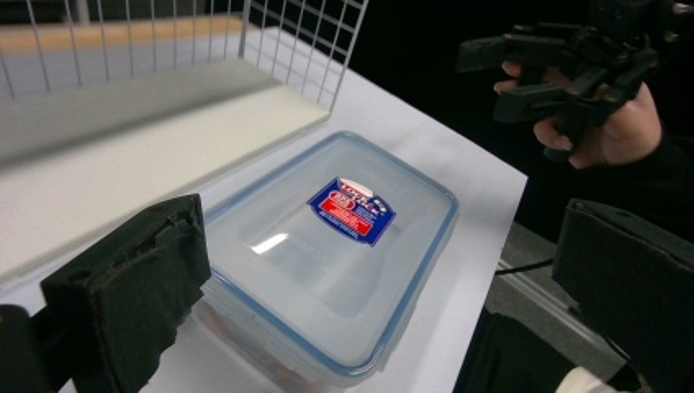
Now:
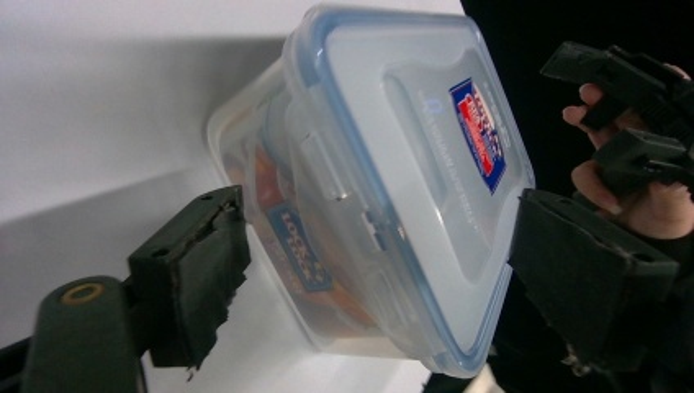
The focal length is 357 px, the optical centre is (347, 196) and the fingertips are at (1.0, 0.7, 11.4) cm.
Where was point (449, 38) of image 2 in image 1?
[311, 163]
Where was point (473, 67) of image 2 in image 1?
[346, 163]
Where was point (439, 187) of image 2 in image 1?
[306, 275]
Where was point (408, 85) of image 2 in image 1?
[264, 227]
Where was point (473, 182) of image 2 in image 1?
[345, 249]
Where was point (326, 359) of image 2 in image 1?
out of view
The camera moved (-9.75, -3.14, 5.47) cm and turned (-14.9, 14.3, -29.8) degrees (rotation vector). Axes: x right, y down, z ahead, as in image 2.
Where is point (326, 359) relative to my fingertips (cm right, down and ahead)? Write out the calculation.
Match in image 1: out of view, so can't triangulate
Depth: about 15.5 cm
Right of the camera = (x - centre x) * depth / focal length = (326 - 347) * 15.5 / 357 = -0.9 cm
Down from the camera = (y - centre y) * depth / focal length = (359 - 196) * 15.5 / 357 = 7.1 cm
From the fingertips = (right, down, depth) - fingertips = (-0.9, 7.1, 15.5) - (1.0, 0.7, 11.4) = (-1.9, 6.4, 4.1) cm
Is that point where the fingertips would close? no
